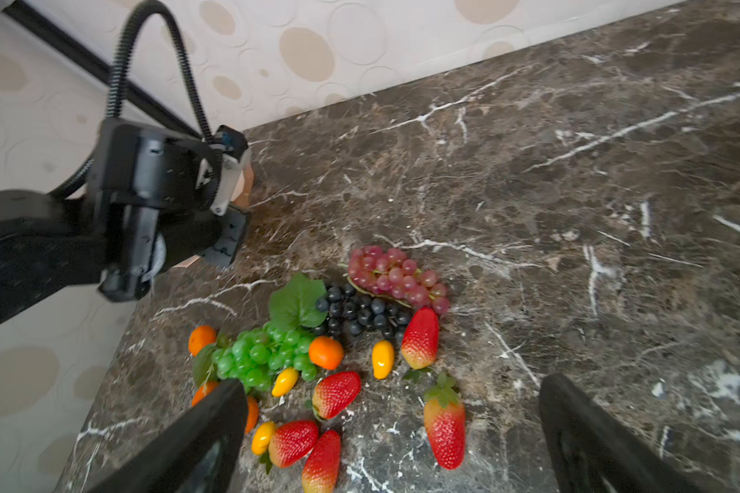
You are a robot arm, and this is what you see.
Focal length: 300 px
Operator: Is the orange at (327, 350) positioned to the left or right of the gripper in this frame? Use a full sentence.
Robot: Compared with the jaws, the orange at (327, 350) is off to the left.
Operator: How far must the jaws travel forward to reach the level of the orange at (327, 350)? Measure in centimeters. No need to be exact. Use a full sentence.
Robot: The gripper's remaining advance to be level with the orange at (327, 350) is 20 cm.
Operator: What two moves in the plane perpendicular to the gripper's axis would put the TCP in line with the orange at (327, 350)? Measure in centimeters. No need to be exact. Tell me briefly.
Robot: Shift 8 cm to the left and 21 cm down.
